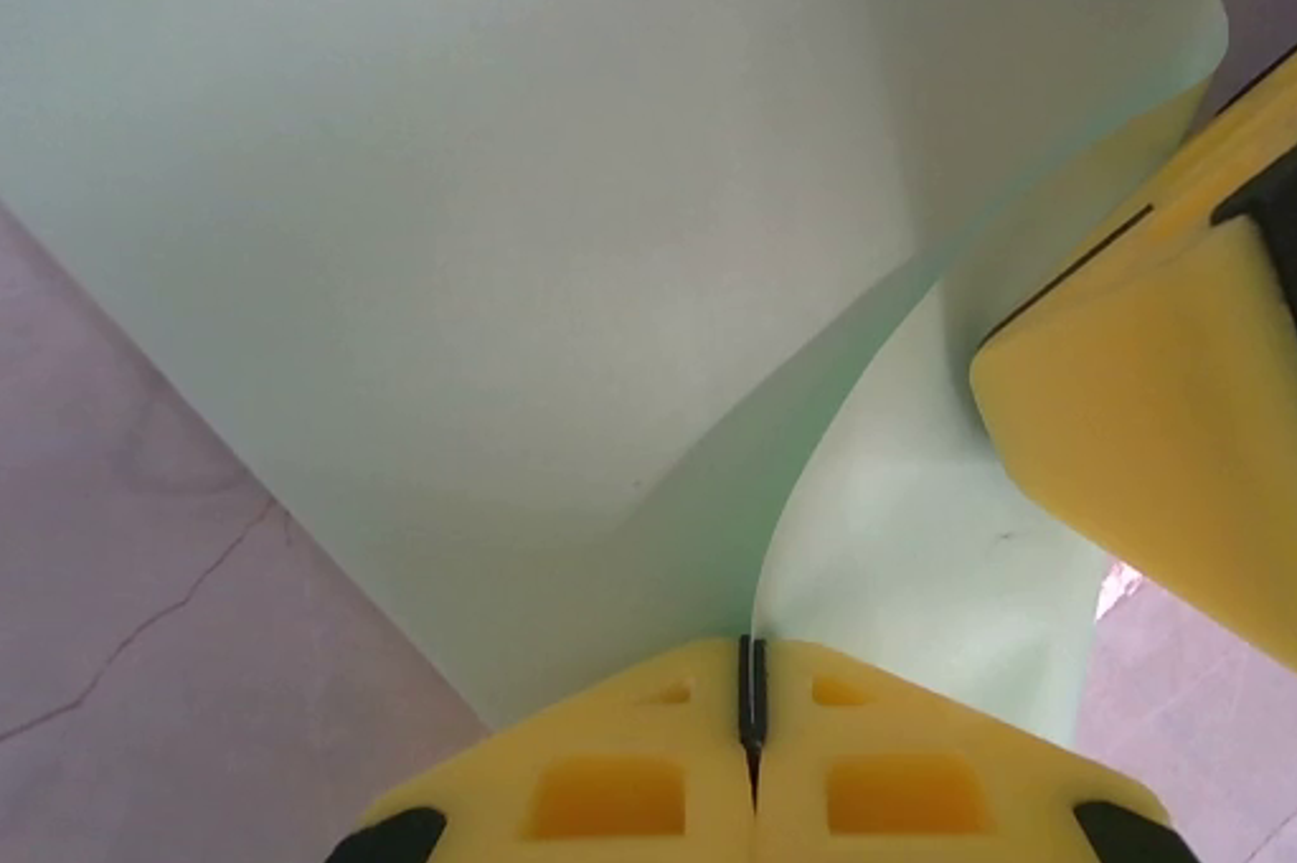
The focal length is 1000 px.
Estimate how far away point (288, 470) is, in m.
0.08
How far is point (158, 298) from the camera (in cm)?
7.1
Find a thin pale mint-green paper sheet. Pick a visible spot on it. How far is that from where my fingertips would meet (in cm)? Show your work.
Where the fingertips would meet: at (755, 697), depth ≈ 9.3 cm
Thin pale mint-green paper sheet: at (521, 95), depth ≈ 7.8 cm
Ahead = object depth - fingertip depth = 7.8 - 9.3 = -1.5 cm
Right of the fingertips ≈ -1.8 cm
Down from the fingertips ≈ -5.3 cm
Total distance = √(ahead² + right² + down²) = √((-1.5)² + (-1.8)² + (-5.3)²) = 5.8 cm
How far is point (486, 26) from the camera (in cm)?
7.6
